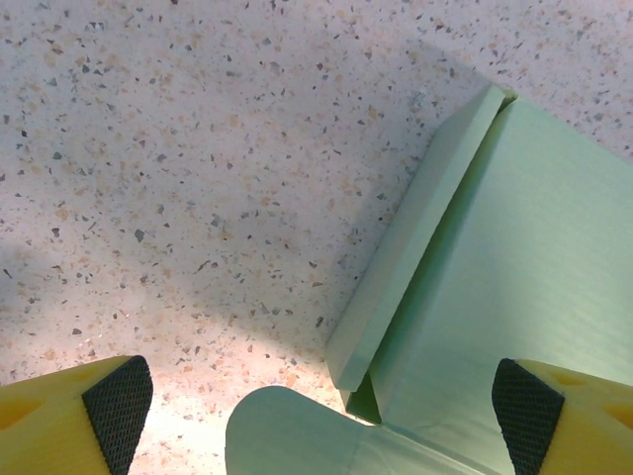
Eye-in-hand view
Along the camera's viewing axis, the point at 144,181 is 5.4 inches out.
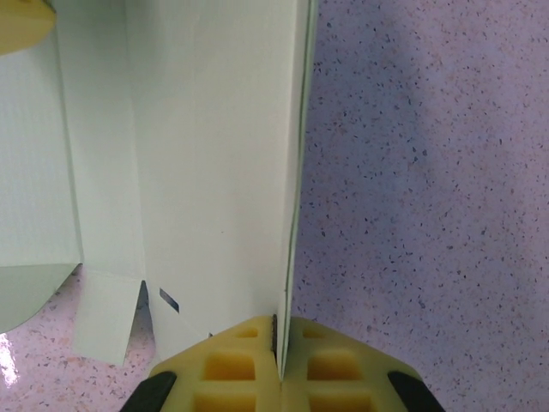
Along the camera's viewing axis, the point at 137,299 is 7.0 inches out.
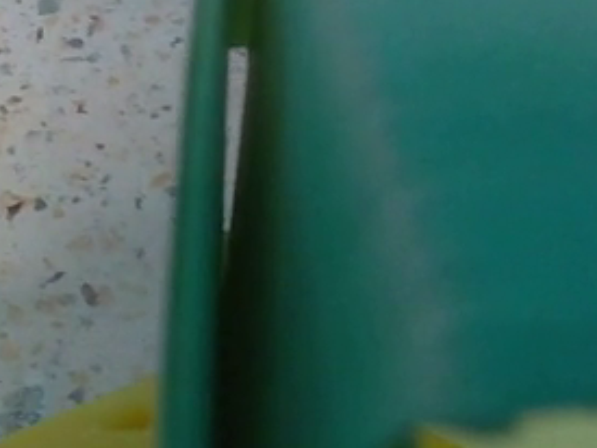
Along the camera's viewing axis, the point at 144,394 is 3.4 inches out.
